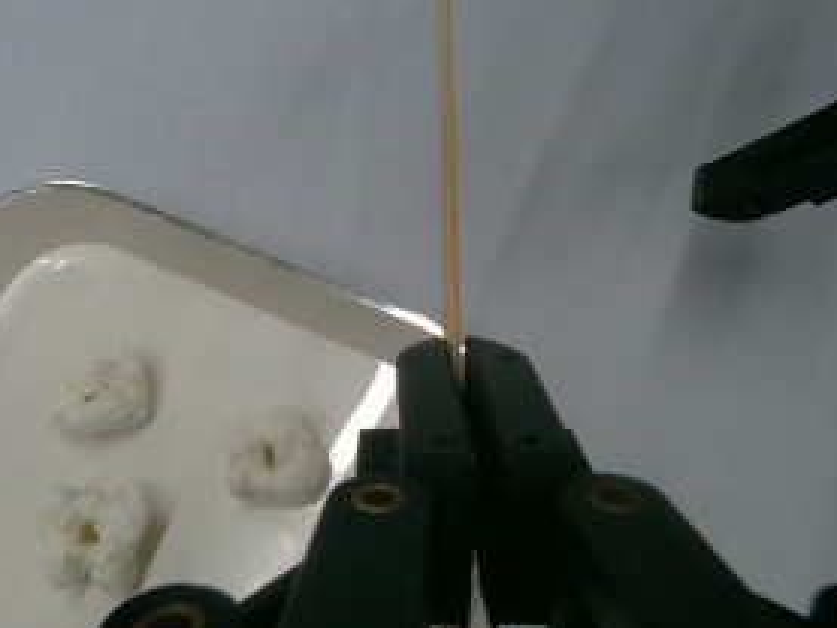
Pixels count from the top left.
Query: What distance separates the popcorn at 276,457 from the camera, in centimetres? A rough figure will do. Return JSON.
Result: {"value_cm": 15}
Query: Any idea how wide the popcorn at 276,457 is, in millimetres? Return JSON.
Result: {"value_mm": 23}
